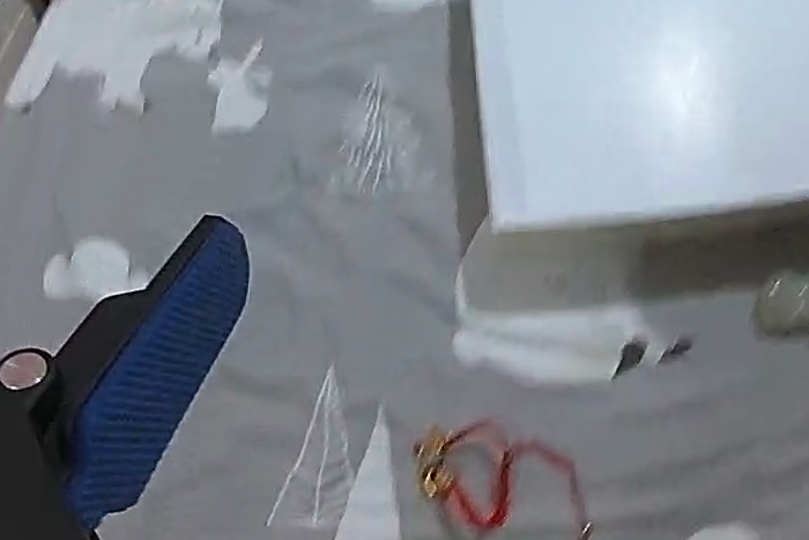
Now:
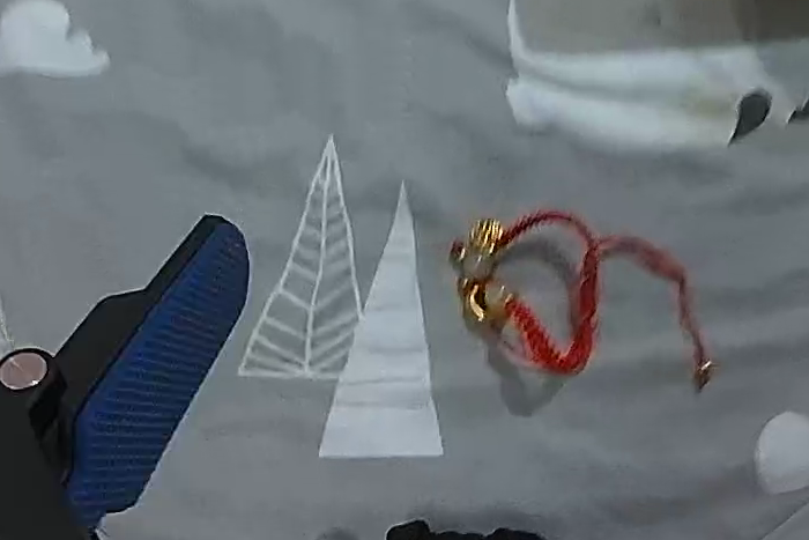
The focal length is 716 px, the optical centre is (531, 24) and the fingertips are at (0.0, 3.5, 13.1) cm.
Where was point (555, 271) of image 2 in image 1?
[483, 463]
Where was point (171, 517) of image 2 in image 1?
out of view
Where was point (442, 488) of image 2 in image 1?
out of view
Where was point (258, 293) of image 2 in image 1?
[281, 469]
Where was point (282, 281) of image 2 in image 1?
[298, 462]
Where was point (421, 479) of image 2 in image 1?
out of view
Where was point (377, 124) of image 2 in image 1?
[363, 360]
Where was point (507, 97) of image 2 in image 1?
[454, 344]
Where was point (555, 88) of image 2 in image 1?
[487, 338]
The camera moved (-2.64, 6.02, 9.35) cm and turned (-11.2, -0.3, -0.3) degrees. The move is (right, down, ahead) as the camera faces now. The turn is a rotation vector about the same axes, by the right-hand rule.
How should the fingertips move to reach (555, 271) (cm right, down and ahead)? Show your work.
Match in image 1: (483, 463)
Lens distortion: too large to triangulate
Depth ≈ 19.9 cm
Right of the camera ≈ 0.7 cm
Down from the camera ≈ 7.2 cm
From the fingertips = (right, down, depth) - fingertips = (0.7, 7.2, 19.9) - (0.0, 3.5, 13.1) = (0.7, 3.7, 6.8) cm
Would closing now pinch that exact spot? no
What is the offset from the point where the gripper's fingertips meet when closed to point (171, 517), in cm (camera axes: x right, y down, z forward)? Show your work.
Match in image 1: out of view, so can't triangulate
Depth ≈ 15.2 cm
Right of the camera ≈ -10.5 cm
Down from the camera ≈ 14.4 cm
From the fingertips = (right, down, depth) - fingertips = (-10.5, 14.4, 15.2) - (0.0, 3.5, 13.1) = (-10.5, 10.9, 2.1) cm
Would closing now pinch that exact spot? no
